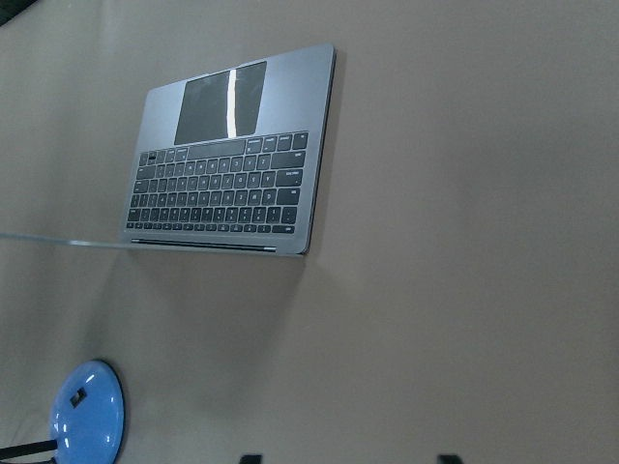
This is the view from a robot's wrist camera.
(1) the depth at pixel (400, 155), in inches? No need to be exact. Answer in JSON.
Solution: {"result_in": 15}
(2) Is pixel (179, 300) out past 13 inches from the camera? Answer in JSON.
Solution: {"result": true}
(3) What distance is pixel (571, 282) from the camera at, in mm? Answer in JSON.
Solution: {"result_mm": 286}
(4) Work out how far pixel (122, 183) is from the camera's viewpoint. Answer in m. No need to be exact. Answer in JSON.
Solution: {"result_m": 0.62}
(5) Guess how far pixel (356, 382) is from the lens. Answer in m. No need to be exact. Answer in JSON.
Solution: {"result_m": 0.36}
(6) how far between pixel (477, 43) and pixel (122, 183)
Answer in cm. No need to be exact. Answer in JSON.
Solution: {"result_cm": 48}
